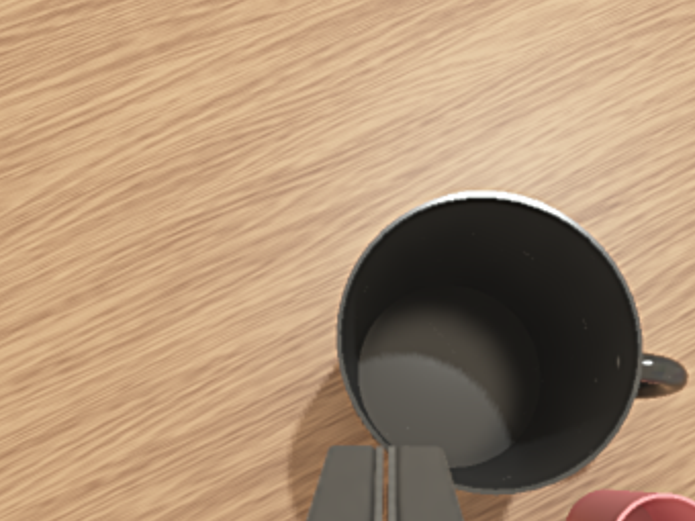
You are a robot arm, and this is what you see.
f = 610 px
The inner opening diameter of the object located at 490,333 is 9 cm.
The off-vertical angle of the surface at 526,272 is 3°.
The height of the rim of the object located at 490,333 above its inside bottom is 9 cm.
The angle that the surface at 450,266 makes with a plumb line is 5°.
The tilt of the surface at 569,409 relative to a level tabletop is 87°.
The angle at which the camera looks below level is 72°.
